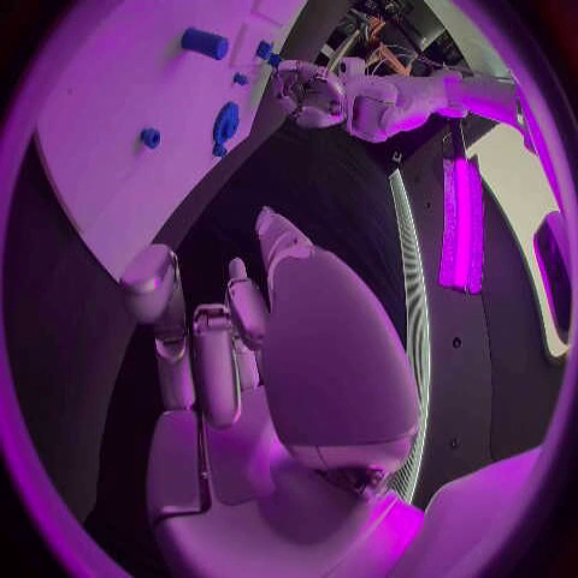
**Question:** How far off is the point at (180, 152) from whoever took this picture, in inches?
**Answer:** 6.0 in

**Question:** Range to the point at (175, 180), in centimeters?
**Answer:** 17.7 cm

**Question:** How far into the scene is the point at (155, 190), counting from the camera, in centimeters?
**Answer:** 14.8 cm

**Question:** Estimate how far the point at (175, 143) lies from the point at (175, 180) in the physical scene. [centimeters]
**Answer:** 5.0 cm

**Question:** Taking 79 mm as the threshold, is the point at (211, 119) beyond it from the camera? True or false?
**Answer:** true

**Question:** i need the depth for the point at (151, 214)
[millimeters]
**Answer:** 161 mm

